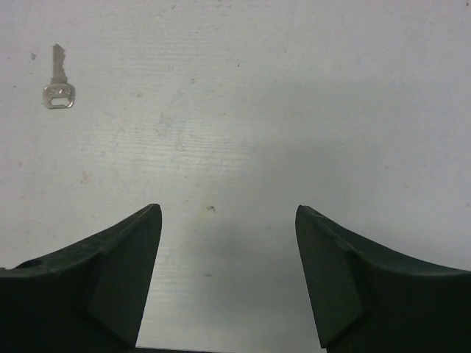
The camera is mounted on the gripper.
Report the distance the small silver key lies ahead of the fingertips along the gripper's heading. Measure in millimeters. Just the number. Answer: 117
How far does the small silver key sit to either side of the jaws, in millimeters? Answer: left: 135
